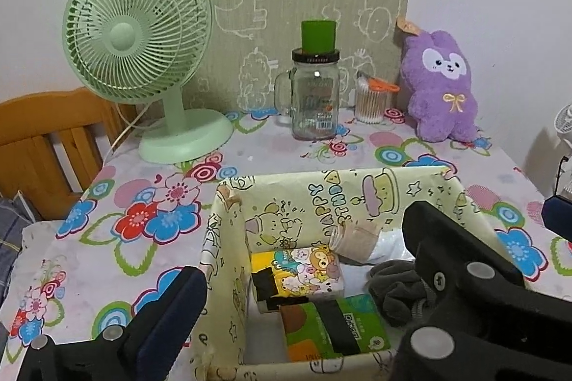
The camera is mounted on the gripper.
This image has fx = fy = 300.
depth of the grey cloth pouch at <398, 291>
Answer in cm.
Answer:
21.5 cm
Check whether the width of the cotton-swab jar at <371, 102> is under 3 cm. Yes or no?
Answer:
No
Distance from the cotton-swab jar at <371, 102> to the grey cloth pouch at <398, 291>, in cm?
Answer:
37.7 cm
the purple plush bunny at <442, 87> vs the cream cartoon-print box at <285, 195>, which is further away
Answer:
The purple plush bunny
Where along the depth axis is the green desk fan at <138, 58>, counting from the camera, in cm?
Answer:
28.8 cm
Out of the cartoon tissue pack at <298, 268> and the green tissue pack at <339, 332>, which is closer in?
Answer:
The green tissue pack
